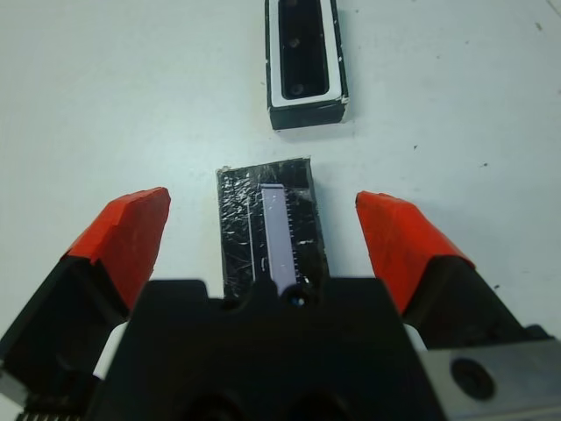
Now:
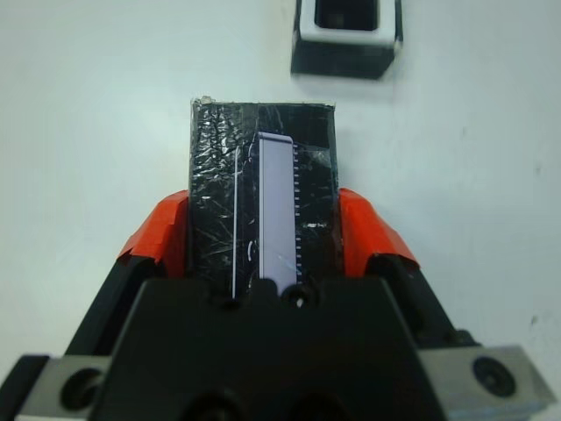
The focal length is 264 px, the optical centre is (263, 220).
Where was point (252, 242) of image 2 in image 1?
[264, 258]
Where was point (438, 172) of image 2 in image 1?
[396, 182]
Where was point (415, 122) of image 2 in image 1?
[372, 147]
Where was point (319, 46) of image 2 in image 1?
[288, 110]
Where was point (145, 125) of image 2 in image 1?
[178, 186]
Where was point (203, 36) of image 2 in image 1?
[208, 113]
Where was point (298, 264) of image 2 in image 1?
[296, 270]
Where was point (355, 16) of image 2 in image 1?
[310, 85]
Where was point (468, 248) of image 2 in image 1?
hidden
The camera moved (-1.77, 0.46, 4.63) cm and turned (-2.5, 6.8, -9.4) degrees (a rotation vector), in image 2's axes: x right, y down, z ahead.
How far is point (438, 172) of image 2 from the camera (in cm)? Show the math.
Same point in image 1: (396, 182)
Lens distortion: small
Without the rotation = (396, 182) rotated by (2.5, -6.8, 9.4) degrees = (364, 191)
Parallax in x = 364 - 438 = -74 px
Pixels from centre = 364 - 263 = 101 px
Depth = (focal length · move right - pixels from centre · move ahead) / parallax = (264 · (-1.77) - 101 · 4.63) / (-74) = (-467.28 - 467.63) / (-74) = -934.91 / (-74) = 12.6 cm
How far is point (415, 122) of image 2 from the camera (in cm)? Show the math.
Same point in image 1: (372, 147)
Lens distortion: small
Without the rotation = (372, 147) rotated by (2.5, -6.8, 9.4) degrees = (349, 154)
Parallax in x = 349 - 415 = -66 px
Pixels from centre = 349 - 263 = 86 px
Depth = (focal length · move right - pixels from centre · move ahead) / parallax = (264 · (-1.77) - 86 · 4.63) / (-66) = (-467.28 - 398.18) / (-66) = -865.46 / (-66) = 13.1 cm
